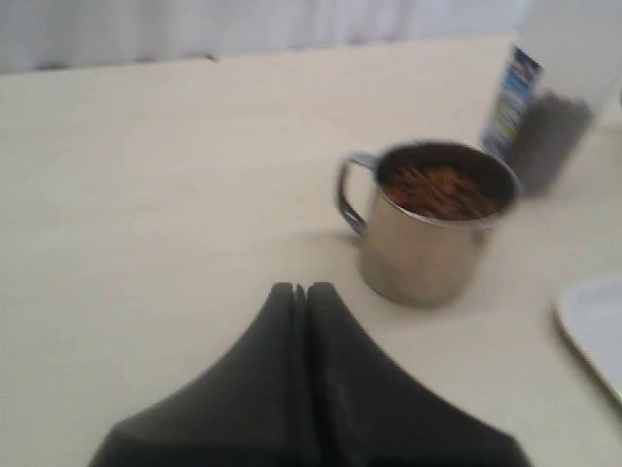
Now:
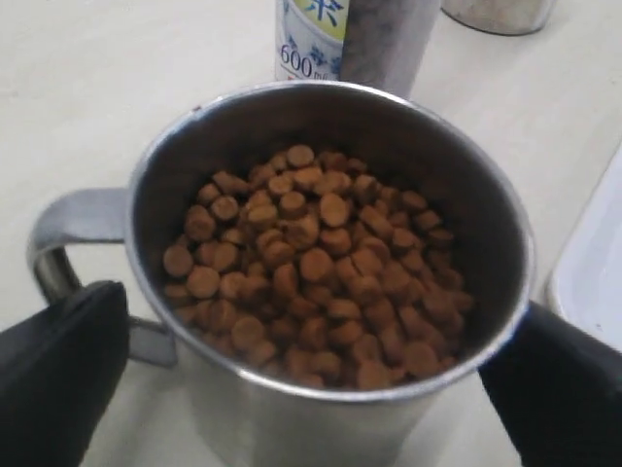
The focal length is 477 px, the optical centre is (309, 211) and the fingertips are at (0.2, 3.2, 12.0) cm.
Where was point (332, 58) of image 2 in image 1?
[504, 147]
